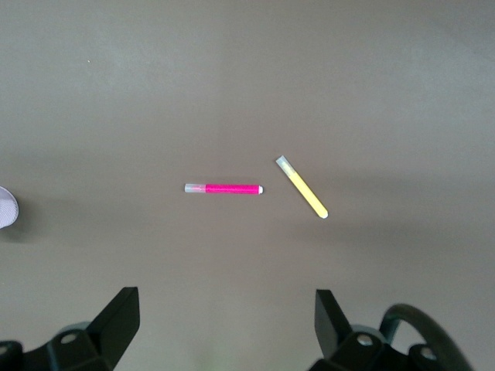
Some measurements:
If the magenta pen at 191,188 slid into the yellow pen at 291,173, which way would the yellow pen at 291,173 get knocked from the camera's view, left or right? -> right
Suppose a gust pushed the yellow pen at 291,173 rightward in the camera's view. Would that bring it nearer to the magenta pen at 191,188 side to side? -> no
